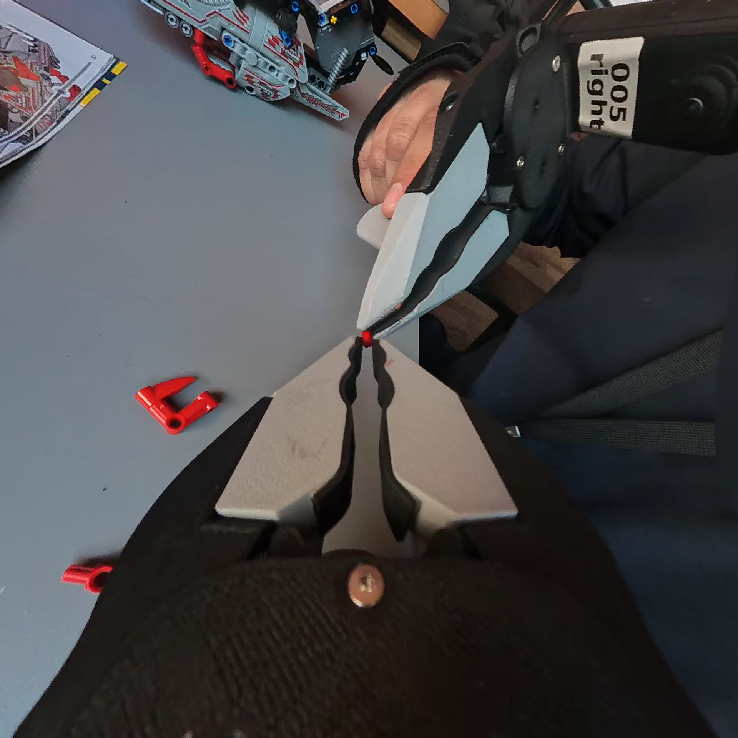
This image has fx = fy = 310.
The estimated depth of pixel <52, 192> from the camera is 150 millimeters.
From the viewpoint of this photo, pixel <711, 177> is 208 millimeters away.
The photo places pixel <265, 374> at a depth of 170 millimeters.
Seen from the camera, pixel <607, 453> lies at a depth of 182 millimeters.
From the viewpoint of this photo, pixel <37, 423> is 117 millimeters away.
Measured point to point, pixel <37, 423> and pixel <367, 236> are 163 millimeters apart.
